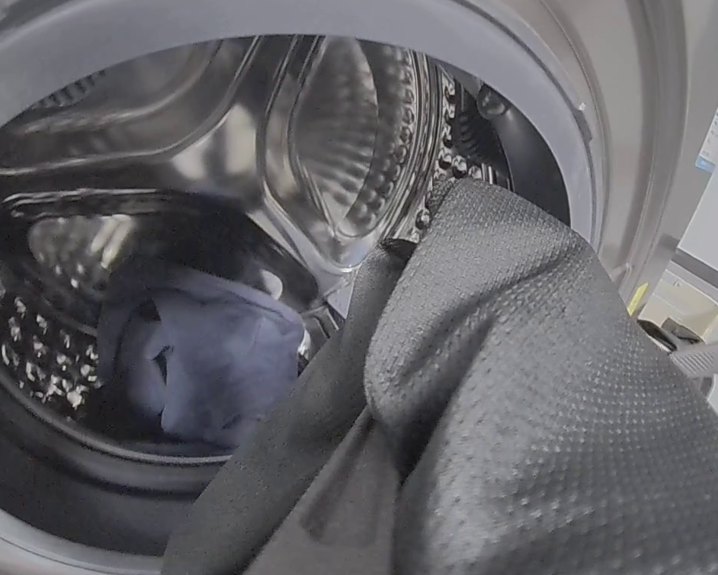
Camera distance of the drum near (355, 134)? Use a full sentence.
From the lens, the drum near (355, 134) is about 43.3 cm away.
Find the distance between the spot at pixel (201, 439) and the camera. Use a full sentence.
Seen from the camera, the spot at pixel (201, 439) lies at a depth of 30.4 cm.
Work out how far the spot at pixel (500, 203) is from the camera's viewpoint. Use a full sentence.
The scene depth at the spot at pixel (500, 203) is 9.9 cm.
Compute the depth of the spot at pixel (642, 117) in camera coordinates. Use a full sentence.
Measured from the camera, the spot at pixel (642, 117) is 14.6 cm away.
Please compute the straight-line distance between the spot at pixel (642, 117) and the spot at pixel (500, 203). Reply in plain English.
Straight-line distance, the spot at pixel (642, 117) to the spot at pixel (500, 203): 12.1 cm.
